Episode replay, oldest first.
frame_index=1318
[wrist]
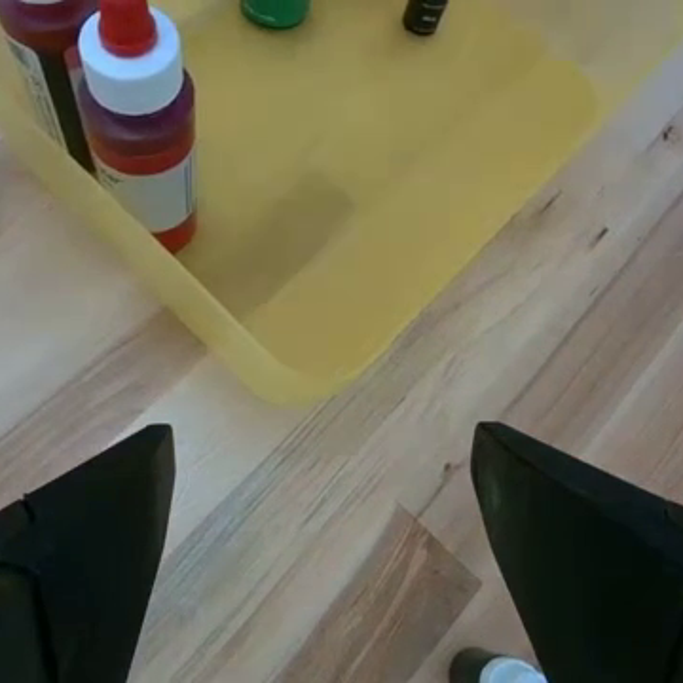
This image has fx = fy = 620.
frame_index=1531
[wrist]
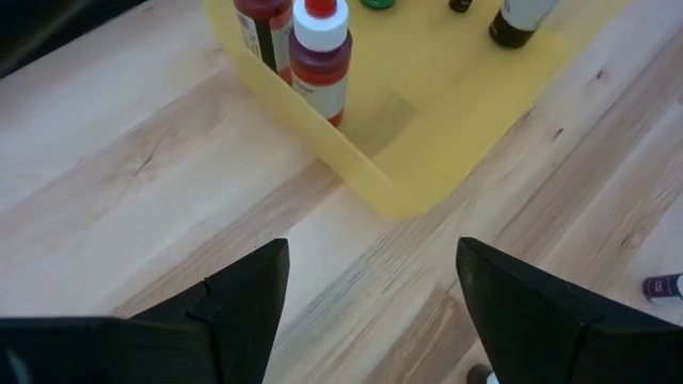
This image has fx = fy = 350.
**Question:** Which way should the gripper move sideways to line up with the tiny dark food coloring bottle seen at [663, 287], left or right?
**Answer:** Right

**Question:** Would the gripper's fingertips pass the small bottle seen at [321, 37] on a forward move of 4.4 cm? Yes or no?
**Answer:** No

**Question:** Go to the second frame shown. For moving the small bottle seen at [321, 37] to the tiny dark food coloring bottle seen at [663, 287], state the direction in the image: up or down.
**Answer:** Down

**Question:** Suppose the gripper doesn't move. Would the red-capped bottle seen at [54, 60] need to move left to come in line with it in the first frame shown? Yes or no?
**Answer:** No

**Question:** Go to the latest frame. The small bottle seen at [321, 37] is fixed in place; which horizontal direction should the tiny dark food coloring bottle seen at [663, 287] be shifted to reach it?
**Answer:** Left

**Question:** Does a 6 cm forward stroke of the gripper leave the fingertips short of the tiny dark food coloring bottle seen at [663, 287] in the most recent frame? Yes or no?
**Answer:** Yes

